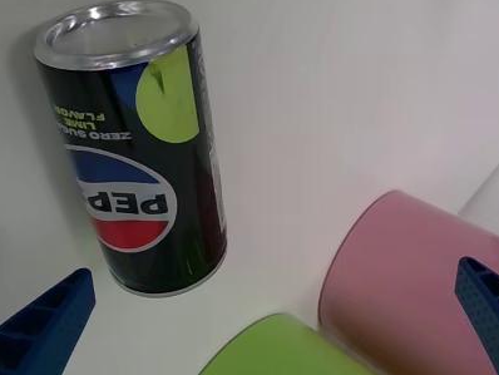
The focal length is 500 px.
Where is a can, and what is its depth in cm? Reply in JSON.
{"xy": [132, 104], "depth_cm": 14.6}
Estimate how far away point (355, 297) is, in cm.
39.9
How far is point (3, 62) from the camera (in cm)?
16.2
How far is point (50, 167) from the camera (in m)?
0.189
